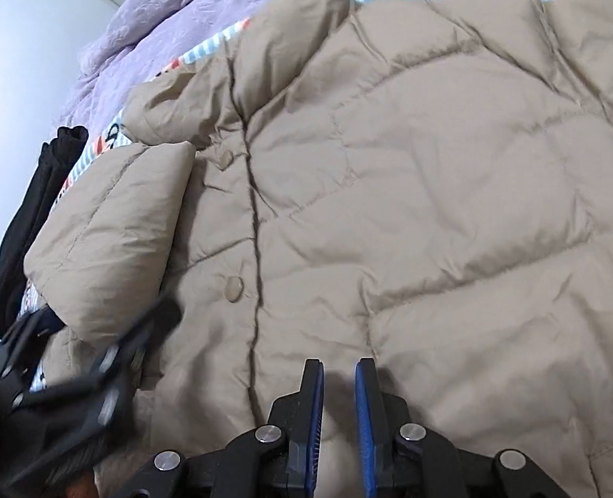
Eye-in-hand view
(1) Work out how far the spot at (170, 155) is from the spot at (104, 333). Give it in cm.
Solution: 14.6 cm
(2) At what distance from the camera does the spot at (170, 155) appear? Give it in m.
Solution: 0.247 m
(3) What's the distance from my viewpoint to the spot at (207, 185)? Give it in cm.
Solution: 23.8 cm
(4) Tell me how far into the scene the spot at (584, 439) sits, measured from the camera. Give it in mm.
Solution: 62 mm
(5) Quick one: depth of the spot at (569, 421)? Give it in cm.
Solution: 6.7 cm
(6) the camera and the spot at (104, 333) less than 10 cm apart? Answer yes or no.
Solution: no
